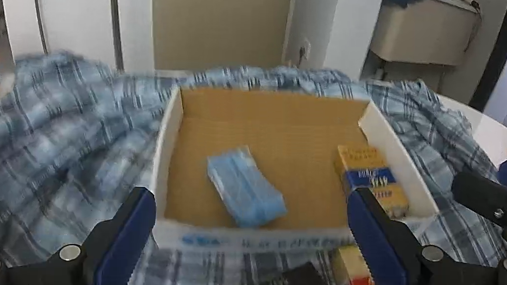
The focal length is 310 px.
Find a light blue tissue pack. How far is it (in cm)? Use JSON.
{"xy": [250, 199], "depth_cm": 23.4}
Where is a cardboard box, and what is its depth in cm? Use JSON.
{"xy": [294, 134], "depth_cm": 35.2}
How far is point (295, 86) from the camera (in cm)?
41.2
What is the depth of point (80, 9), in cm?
136.2
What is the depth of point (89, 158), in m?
0.27
